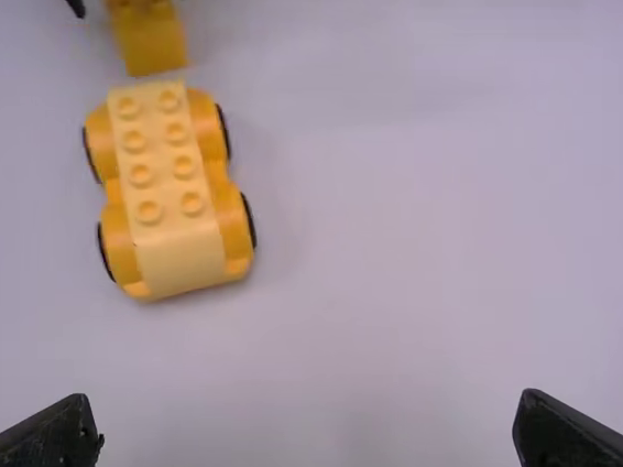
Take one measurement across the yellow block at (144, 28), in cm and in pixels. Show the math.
Physical size: about 3.3 cm
Opposite edges: (114, 36), (180, 19)
Size in pixels = sqrt((180 - 114)^2 + (36 - 19)^2) = 68 px
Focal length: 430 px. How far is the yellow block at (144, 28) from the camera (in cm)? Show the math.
Depth = focal length * physical size / size in pixels = 430 * 3.3 / 68 = 20.9 cm
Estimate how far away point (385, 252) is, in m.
0.209
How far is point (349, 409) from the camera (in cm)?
18.2
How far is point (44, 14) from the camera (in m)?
0.233
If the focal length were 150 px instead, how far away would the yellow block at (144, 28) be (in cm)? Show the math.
Depth = focal length * physical size / size in pixels = 150 * 3.3 / 68 = 7.3 cm
